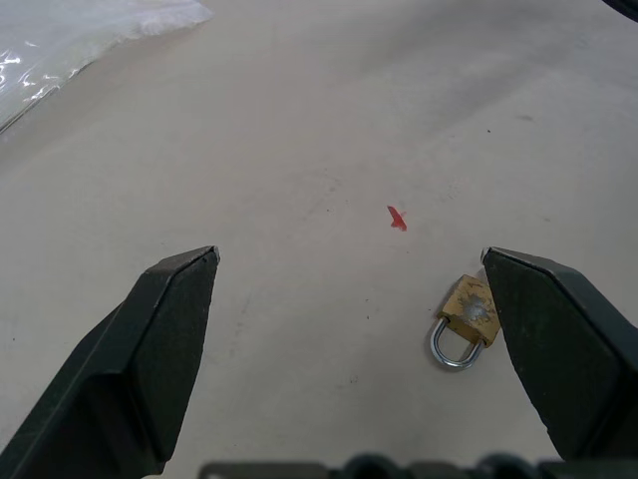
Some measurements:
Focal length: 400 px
The z-distance from the camera to point (104, 163) is 213 millimetres.
Measured from the camera, point (188, 35) is 277 millimetres away.
From point (85, 255) to point (250, 145) it is 101 millimetres.
Of point (185, 321) and point (130, 98), the one with the larger depth is point (130, 98).
Of point (288, 380) and point (250, 145), the one nearer the lens is point (288, 380).
The straight-line distance between point (130, 98) and point (188, 35) is 72 millimetres.
